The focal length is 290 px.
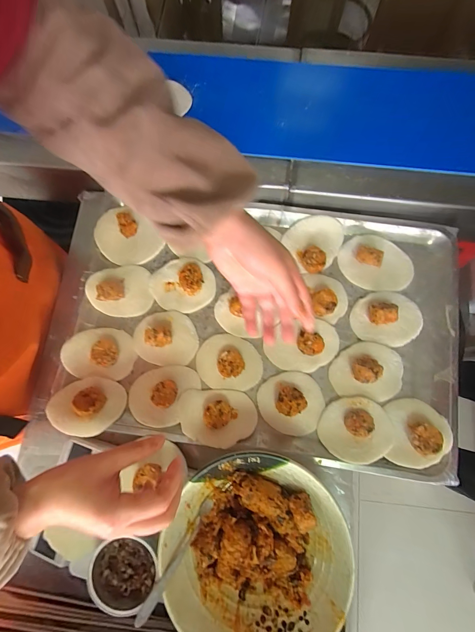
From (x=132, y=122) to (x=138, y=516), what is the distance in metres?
0.325

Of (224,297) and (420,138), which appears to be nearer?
(224,297)

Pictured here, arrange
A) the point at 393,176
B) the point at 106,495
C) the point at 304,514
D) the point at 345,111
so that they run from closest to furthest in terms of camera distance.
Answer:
the point at 106,495 < the point at 304,514 < the point at 393,176 < the point at 345,111

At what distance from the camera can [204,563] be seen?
14.09 inches

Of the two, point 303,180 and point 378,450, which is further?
point 303,180

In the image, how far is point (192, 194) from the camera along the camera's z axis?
0.808 feet

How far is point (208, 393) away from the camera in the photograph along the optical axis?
0.448m

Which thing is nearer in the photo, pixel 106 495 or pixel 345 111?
pixel 106 495

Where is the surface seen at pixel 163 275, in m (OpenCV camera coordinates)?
(-0.122, -0.066, 0.482)

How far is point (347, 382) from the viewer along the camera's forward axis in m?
0.442

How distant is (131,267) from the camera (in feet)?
1.598

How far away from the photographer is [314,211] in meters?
0.485

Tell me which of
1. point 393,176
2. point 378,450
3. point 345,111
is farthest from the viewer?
point 345,111

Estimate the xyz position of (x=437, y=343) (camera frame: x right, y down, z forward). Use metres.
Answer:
(0.301, 0.042, 0.442)

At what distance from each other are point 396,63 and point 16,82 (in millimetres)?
588

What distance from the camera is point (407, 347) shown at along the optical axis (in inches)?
17.79

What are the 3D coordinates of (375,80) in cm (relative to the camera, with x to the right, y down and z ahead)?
(24.0, -41.1, 51.2)

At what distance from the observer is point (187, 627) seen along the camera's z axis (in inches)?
12.84

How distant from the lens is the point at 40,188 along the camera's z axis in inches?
21.04

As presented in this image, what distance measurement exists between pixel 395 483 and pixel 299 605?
2.796 feet

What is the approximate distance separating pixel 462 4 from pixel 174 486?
1720 millimetres

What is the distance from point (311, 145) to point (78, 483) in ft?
2.335

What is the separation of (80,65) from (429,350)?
0.523 metres
